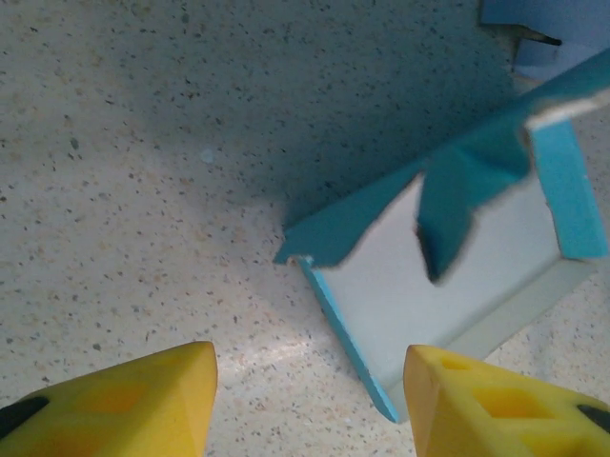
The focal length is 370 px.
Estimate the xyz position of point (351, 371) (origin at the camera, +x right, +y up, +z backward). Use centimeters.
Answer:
(3.1, -9.5, -24.4)

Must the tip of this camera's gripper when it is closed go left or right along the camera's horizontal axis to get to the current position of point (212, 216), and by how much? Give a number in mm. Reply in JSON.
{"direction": "left", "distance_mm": 53}

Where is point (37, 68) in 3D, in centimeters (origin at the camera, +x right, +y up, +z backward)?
(-12.6, 7.6, -17.4)

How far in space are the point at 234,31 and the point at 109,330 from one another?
174 mm

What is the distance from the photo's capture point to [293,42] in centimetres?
21.1

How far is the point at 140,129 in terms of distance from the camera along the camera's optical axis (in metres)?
0.190

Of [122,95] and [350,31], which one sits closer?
[122,95]

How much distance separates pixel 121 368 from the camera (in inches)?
2.94

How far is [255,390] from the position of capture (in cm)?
22.4

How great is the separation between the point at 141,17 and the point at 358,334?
22.0cm

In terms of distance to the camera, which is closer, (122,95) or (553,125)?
(122,95)

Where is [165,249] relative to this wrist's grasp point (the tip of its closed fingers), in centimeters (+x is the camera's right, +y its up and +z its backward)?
(-7.7, 2.2, -10.7)

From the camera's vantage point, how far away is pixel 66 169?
0.181 meters

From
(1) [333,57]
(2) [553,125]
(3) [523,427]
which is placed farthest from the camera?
(2) [553,125]

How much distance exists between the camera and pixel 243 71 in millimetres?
204

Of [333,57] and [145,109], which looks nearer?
[145,109]

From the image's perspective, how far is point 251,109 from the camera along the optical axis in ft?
0.679

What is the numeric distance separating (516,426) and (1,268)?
21.6 cm

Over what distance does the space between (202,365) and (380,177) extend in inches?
7.13

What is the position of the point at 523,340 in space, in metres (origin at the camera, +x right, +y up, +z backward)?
(0.174, -0.089, -0.292)

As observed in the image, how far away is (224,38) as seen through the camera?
0.199m

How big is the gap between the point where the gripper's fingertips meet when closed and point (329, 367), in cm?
15.7

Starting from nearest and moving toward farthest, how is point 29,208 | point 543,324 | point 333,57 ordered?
point 29,208
point 333,57
point 543,324

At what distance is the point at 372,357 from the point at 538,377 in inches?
6.33

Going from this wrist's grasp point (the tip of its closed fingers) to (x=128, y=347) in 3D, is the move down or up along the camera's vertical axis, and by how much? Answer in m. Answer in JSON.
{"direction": "down", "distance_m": 0.031}

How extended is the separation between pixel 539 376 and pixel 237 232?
10.85 inches

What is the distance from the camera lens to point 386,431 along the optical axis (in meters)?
0.258
